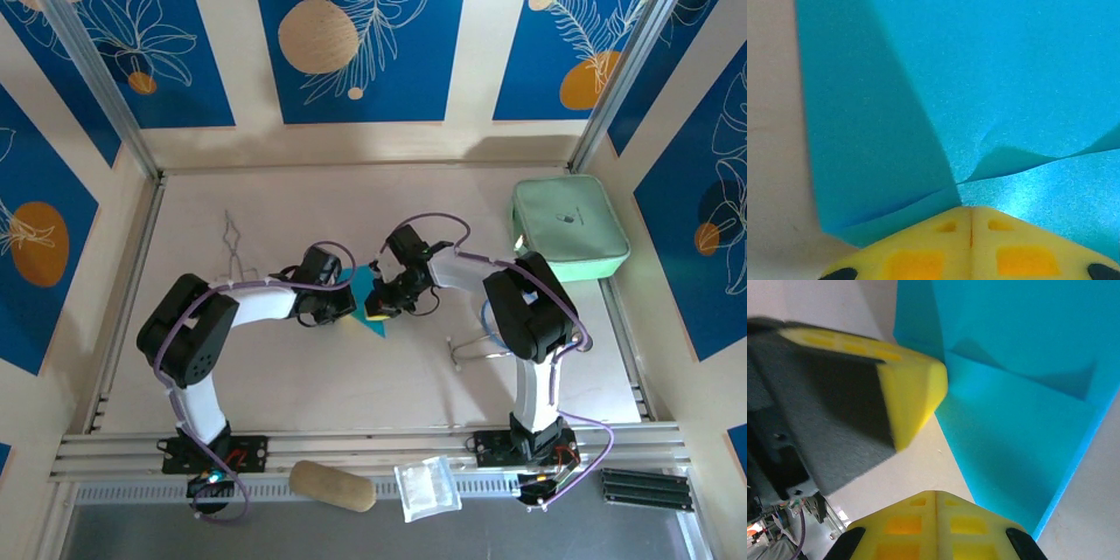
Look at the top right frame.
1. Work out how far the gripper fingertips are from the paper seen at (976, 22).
My estimate: 5.1 cm.
